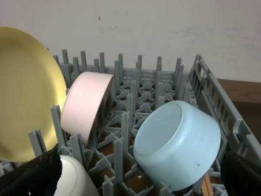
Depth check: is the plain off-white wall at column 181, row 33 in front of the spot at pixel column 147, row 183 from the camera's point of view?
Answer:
no
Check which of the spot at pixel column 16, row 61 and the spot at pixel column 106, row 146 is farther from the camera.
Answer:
the spot at pixel column 106, row 146
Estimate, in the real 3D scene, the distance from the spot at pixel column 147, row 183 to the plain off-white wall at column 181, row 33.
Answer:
44.9 centimetres
